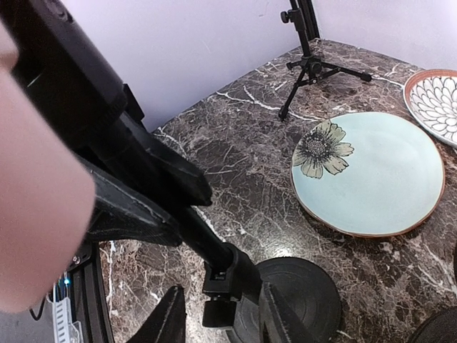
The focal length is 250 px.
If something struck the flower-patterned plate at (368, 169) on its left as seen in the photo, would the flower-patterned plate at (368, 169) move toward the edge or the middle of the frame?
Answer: The edge.
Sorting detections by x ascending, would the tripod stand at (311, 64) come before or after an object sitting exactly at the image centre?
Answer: After.
